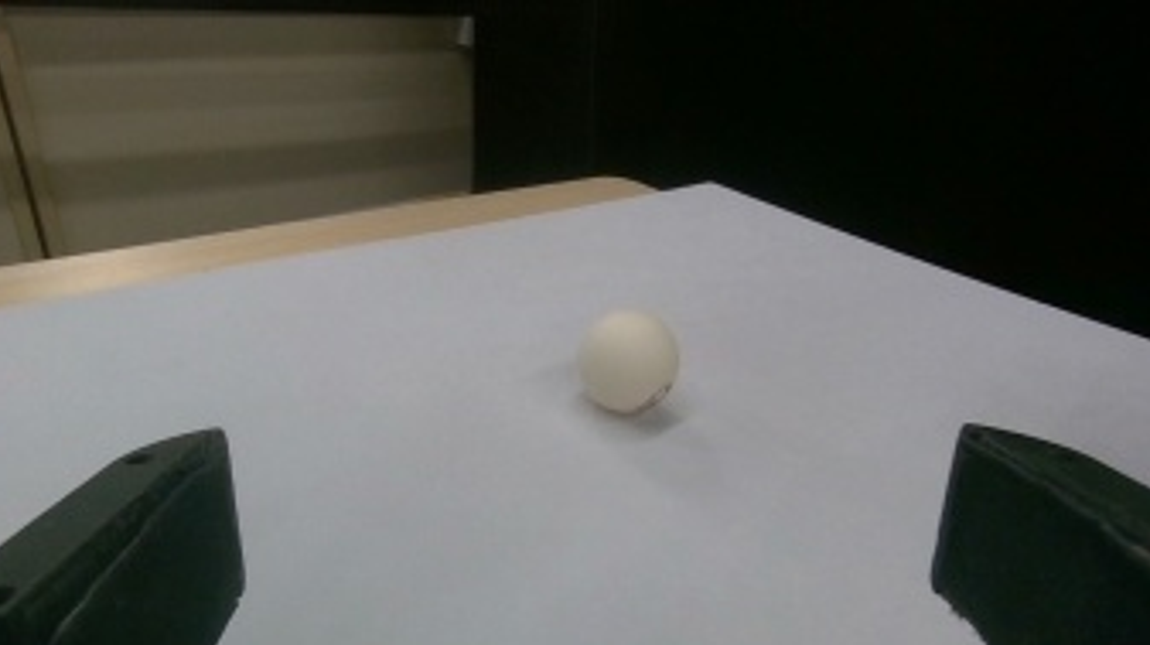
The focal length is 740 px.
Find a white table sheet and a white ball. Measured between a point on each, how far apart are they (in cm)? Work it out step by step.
White table sheet: pixel (595, 615), depth ≈ 20.8 cm
White ball: pixel (629, 346), depth ≈ 27.4 cm
Gap across the image ≈ 8.4 cm
Depth gap = 27.4 − 20.8 = 6.6 cm
Straight-line distance = √(gap across the image² + depth gap²) = √(8.4² + 6.6²) = 10.7 cm
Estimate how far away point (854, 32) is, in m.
0.854
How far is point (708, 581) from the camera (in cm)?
22.3
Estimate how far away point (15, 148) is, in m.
1.194
